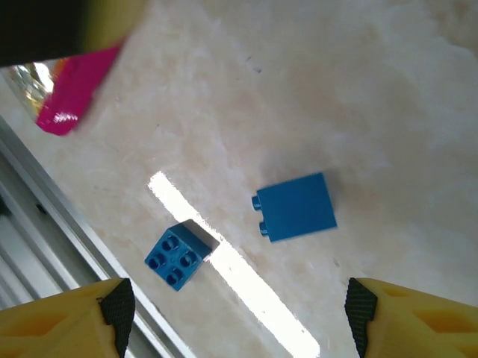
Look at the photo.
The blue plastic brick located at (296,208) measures 0.038 meters across.
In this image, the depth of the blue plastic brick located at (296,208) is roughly 0.164 meters.
